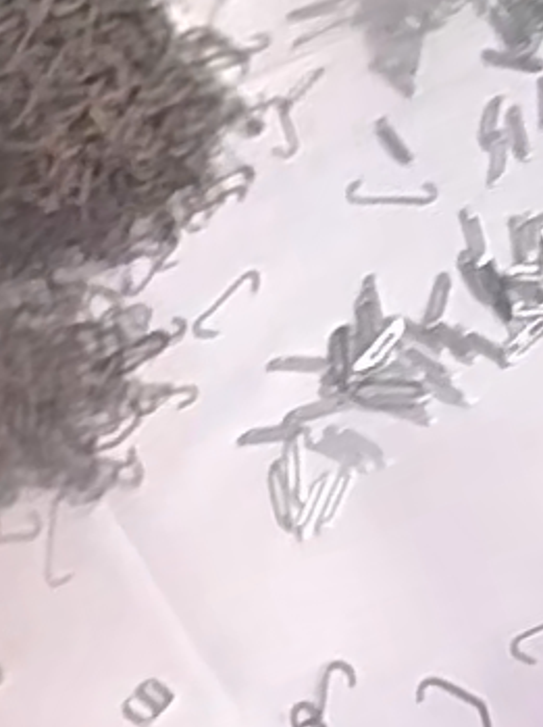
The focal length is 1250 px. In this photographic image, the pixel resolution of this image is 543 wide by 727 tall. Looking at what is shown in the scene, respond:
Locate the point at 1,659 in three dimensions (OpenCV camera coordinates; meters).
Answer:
(-0.115, 0.127, 0.545)

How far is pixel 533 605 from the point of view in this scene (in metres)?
0.52

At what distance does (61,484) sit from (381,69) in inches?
10.99

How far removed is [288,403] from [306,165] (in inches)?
5.36

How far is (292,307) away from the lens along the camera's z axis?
61.1 centimetres

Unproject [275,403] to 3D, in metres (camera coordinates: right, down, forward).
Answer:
(0.002, 0.019, 0.588)

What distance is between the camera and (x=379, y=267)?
615 mm

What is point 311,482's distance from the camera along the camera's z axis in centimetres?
56.5

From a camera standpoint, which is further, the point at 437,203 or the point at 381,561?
the point at 437,203

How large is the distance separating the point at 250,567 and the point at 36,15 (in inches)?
10.25

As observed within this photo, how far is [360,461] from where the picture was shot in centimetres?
56.8

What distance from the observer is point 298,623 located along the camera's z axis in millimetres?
532

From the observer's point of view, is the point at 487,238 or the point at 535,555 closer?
the point at 535,555

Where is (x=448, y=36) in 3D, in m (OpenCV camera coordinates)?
(0.096, -0.175, 0.682)

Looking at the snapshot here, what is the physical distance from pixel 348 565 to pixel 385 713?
0.07 m

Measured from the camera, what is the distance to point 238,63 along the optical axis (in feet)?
2.27

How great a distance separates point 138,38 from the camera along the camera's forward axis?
60.6cm

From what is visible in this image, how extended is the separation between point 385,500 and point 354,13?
0.956ft

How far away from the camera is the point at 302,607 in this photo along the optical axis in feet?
1.76

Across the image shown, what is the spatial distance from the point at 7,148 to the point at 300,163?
0.15 m

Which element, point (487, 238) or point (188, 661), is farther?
point (487, 238)
